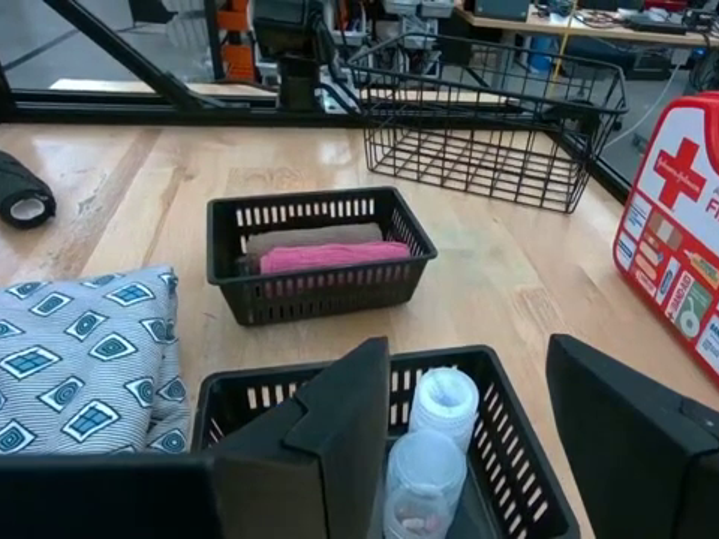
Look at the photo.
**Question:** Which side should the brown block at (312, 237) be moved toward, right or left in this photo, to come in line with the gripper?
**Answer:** right

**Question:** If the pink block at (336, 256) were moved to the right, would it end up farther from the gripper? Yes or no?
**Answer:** no

